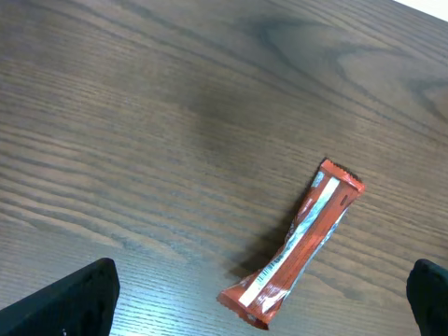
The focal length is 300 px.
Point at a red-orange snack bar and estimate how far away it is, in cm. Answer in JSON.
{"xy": [253, 298], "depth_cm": 25.6}
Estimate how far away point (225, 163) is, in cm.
30.3
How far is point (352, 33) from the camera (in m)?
0.351
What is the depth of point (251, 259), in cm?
29.4
